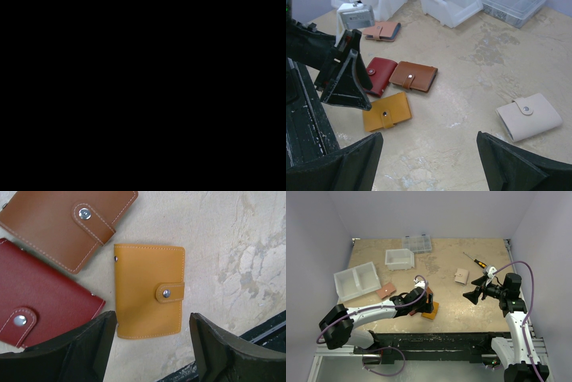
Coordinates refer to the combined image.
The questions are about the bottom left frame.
<question>i wonder if the mustard-yellow card holder at (147, 290) is wider than 5 cm
Reply YES or NO.</question>
<answer>YES</answer>
<question>So how far away from us is the mustard-yellow card holder at (147, 290) in this picture?</question>
<answer>18.8 cm</answer>
<question>Say how far the mustard-yellow card holder at (147, 290) is from the dark red wallet at (33, 290).</question>
<answer>10.6 cm</answer>
